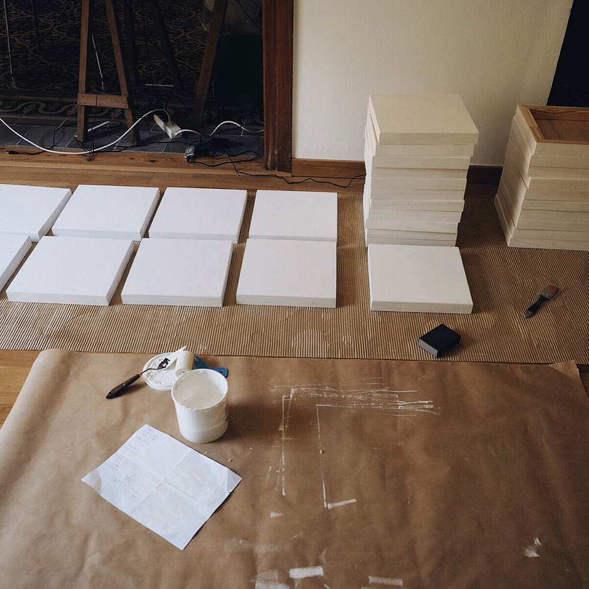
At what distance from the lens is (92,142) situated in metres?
2.76

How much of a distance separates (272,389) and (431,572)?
0.54 m

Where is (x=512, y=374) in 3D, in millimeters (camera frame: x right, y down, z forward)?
(552, 202, 1478)

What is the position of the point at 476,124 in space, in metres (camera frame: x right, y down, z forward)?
(0.74, -0.70, 2.39)

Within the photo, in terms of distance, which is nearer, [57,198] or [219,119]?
[57,198]

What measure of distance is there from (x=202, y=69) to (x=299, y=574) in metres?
2.38

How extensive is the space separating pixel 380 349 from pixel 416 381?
0.65 ft

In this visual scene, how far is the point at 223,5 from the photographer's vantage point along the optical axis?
8.54ft

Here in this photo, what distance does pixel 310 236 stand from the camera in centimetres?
205

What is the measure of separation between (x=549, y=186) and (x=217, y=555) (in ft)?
5.10

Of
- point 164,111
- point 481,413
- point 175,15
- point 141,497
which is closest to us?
point 141,497

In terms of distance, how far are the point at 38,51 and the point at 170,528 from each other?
3.71m

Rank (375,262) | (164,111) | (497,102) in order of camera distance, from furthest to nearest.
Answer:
1. (164,111)
2. (497,102)
3. (375,262)

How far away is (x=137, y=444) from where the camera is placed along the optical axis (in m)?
1.25

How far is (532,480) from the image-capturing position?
1196mm

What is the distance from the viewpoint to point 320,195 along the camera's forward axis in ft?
7.55

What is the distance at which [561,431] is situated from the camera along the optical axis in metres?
1.31

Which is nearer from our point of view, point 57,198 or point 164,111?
point 57,198

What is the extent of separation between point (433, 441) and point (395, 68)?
1.59 meters

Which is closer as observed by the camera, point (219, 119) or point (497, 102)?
point (497, 102)

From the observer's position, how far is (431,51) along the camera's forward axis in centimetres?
225

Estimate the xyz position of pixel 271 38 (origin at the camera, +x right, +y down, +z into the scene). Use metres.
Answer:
(-0.09, -0.99, 2.24)

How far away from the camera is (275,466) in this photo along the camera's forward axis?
1217 mm
